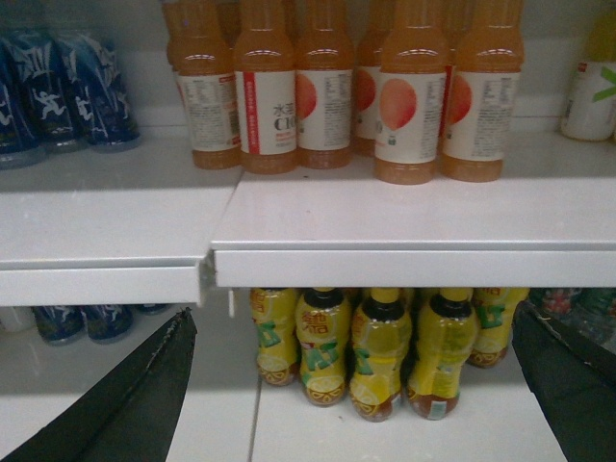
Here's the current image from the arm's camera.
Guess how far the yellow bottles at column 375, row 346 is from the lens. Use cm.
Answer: 42.0
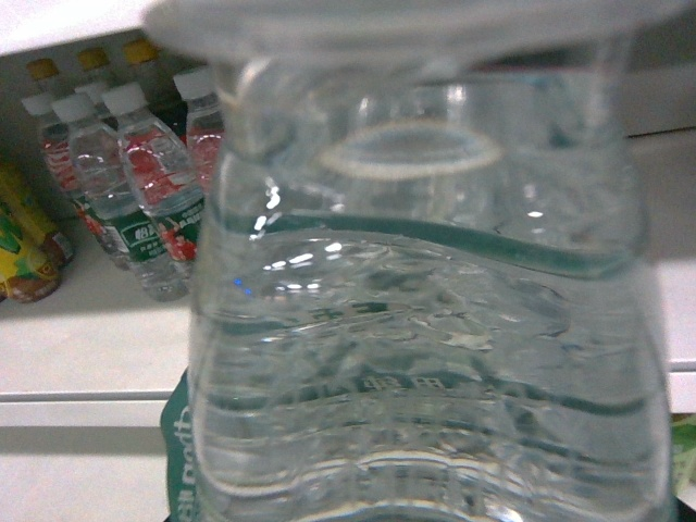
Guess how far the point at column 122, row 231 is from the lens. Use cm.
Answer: 43.5
